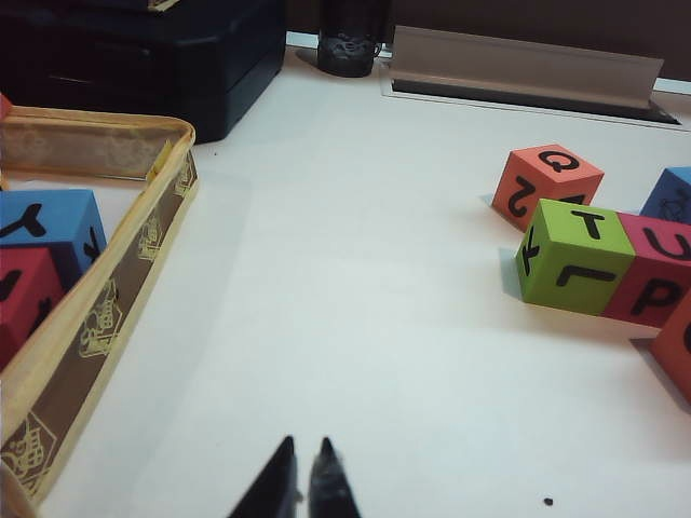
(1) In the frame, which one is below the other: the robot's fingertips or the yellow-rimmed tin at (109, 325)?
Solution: the robot's fingertips
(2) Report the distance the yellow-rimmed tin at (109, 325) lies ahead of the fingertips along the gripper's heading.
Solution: 5.2 in
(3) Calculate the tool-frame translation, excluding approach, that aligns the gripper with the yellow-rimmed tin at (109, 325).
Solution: 4.5 in left, then 2.7 in down
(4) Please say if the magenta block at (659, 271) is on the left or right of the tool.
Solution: right
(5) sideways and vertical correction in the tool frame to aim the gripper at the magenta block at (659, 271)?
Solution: 7.3 in right, then 2.6 in down
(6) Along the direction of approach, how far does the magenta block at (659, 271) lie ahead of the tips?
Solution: 7.4 in
